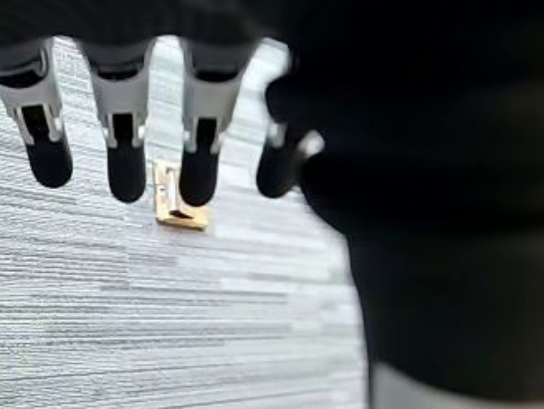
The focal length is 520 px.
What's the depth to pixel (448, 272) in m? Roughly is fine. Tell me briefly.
That's 0.05m.
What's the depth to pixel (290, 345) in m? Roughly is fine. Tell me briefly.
That's 0.91m.
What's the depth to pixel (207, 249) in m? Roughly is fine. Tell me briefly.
That's 0.83m.
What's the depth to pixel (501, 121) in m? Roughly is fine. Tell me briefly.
That's 0.05m.
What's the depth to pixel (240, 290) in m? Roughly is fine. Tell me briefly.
That's 0.86m.
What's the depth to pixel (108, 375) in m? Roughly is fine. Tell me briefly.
That's 0.66m.
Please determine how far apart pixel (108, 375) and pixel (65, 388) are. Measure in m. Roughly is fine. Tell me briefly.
Looks like 0.06m.
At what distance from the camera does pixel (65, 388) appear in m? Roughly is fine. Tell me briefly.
About 0.61m from the camera.
